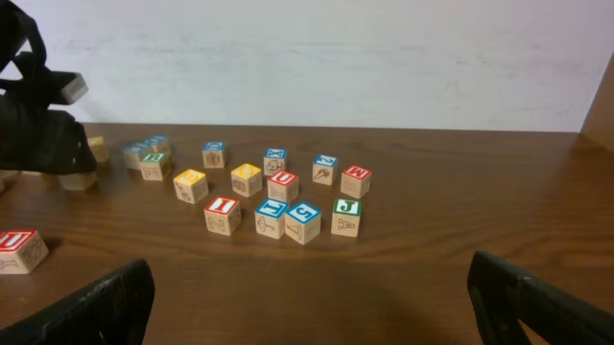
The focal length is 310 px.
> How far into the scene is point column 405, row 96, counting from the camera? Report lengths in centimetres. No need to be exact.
59 cm
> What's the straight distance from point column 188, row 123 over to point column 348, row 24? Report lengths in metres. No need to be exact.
0.36 m
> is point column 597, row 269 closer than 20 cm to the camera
no
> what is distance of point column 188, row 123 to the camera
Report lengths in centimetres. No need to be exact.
62 cm
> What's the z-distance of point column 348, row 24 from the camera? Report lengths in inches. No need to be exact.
21 in
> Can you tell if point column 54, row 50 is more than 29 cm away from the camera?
yes
